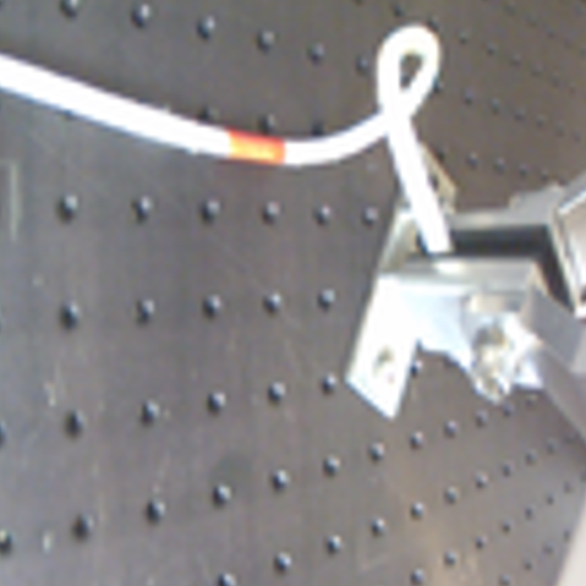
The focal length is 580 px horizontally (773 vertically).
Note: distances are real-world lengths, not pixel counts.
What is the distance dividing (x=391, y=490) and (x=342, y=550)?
3.2 cm

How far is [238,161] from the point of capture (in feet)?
0.66

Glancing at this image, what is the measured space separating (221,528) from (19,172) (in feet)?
0.37

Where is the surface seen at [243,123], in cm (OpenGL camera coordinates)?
(-1.8, 4.6, -20.3)

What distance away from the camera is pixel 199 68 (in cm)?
19.3

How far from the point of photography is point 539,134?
1.060 ft

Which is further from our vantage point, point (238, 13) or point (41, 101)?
point (238, 13)

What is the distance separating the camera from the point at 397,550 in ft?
0.80

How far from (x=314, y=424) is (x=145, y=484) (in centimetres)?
7.0

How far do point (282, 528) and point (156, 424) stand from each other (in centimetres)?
6.0

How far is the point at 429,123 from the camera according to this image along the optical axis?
0.26m

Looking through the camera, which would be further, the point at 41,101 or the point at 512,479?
the point at 512,479

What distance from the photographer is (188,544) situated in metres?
0.19

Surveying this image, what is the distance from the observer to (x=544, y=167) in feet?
1.07

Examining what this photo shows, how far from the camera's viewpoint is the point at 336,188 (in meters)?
0.23

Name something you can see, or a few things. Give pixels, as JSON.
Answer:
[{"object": "red band", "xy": [243, 139]}]

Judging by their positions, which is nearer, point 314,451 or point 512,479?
point 314,451

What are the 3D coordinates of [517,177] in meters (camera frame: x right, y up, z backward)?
(0.127, 0.048, -0.305)
